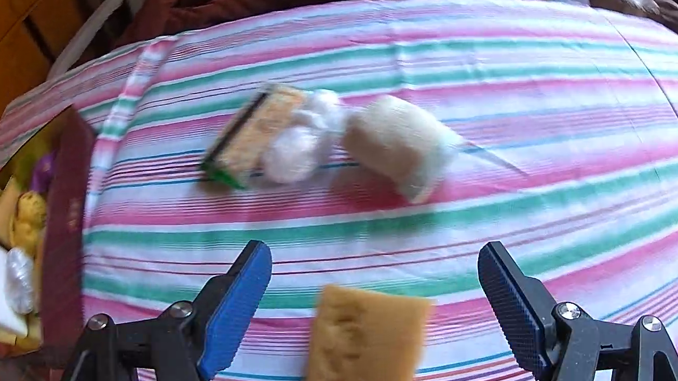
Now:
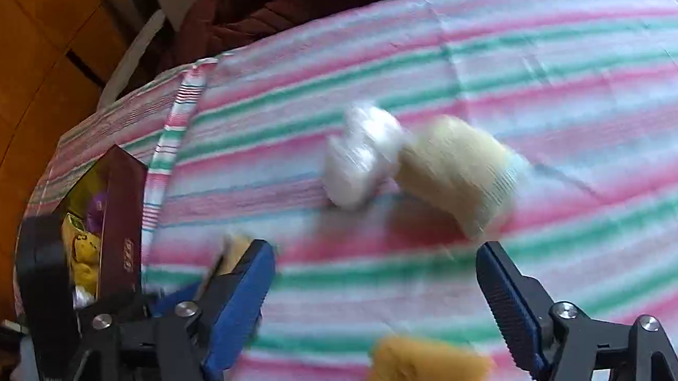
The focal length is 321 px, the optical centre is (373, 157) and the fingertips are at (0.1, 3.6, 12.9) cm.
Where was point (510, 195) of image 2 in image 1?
[444, 167]
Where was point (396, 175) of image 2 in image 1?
[342, 143]
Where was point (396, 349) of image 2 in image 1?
[339, 302]
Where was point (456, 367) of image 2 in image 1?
[398, 321]
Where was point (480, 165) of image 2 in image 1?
[420, 136]
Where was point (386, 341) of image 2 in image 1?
[329, 295]
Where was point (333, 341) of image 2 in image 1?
[276, 295]
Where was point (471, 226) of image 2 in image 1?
[409, 189]
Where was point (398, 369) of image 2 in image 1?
[343, 321]
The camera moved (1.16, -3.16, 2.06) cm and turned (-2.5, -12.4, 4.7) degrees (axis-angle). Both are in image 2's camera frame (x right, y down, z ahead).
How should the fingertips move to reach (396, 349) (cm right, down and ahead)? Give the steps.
Match in image 1: (339, 302)
Lens distortion: too large to triangulate
Depth by eye ≈ 13.8 cm
Right of the camera ≈ 1.1 cm
Down from the camera ≈ 9.5 cm
Offset = (right, down, depth) - fingertips = (1.1, 9.5, 13.8) - (0.1, 3.6, 12.9) = (1.0, 5.9, 0.9) cm
Would the fingertips close on that exact spot? no
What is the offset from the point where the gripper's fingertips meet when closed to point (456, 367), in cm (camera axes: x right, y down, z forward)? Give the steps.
Match in image 1: (398, 321)
Lens distortion: too large to triangulate
Depth by eye ≈ 12.1 cm
Right of the camera ≈ 3.8 cm
Down from the camera ≈ 9.7 cm
Offset = (right, down, depth) - fingertips = (3.8, 9.7, 12.1) - (0.1, 3.6, 12.9) = (3.7, 6.1, -0.8) cm
Would the fingertips close on that exact spot? no
